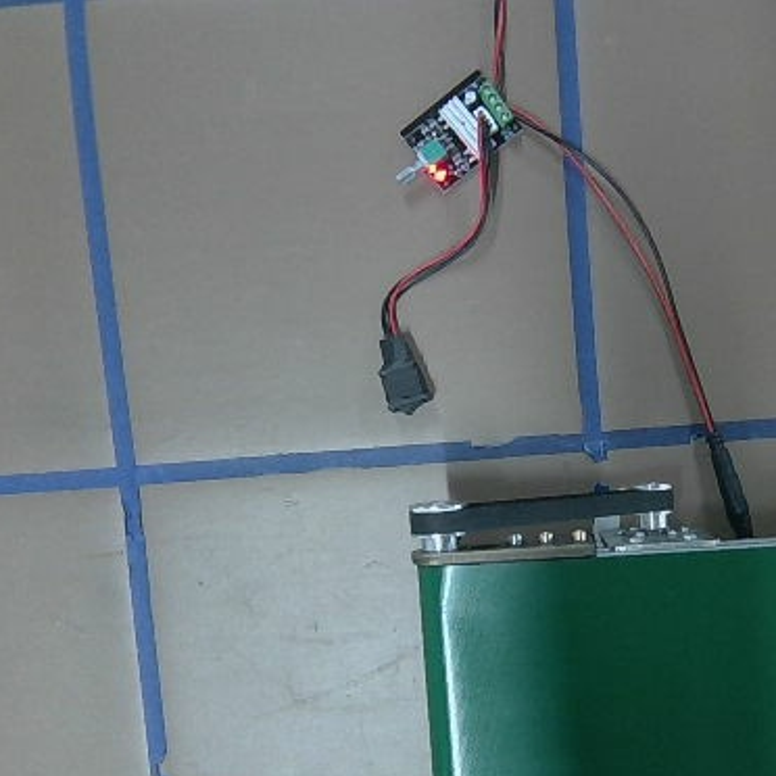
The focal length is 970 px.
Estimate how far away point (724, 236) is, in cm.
48.5
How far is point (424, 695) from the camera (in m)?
0.51
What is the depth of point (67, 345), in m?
0.49
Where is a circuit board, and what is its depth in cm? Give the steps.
Position in the image: (441, 134)
Edges: (410, 172), (503, 98)
Apparent size = sqrt((503 - 410)**2 + (172 - 98)**2) = 119 px
Physical size ~ 5.8 cm
Depth = focal length * physical size / apparent size = 970 * 5.8 / 119 = 47.3 cm
